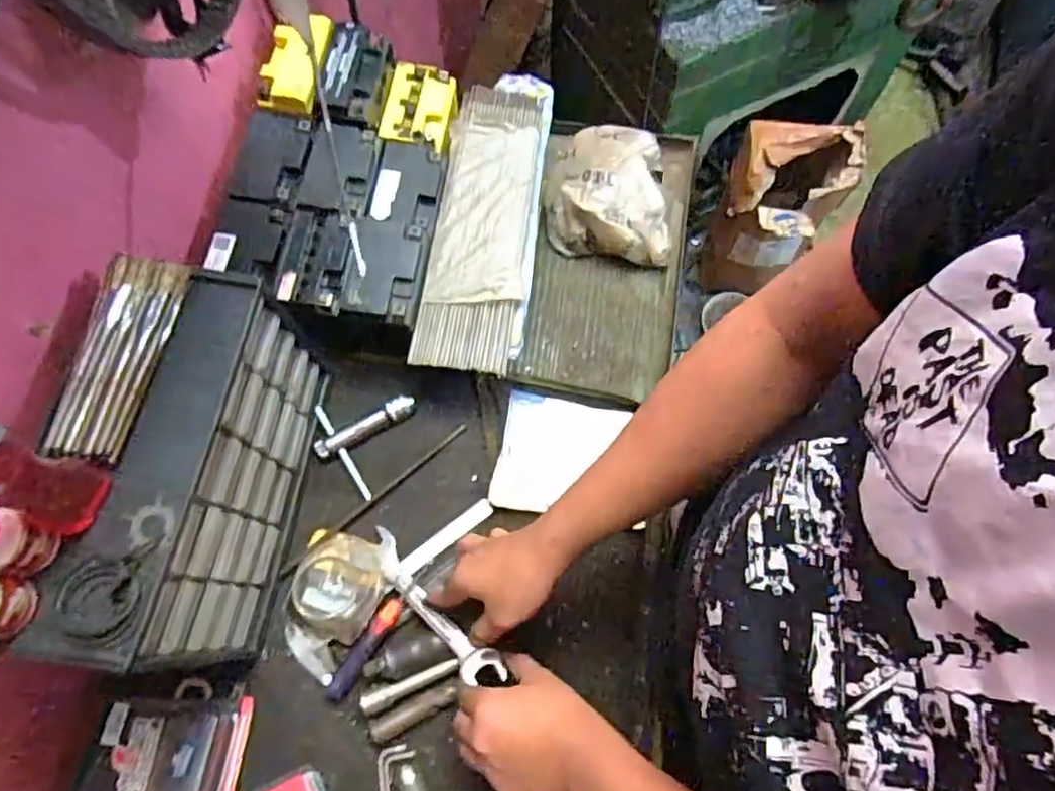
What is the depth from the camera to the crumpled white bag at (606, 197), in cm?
79.0
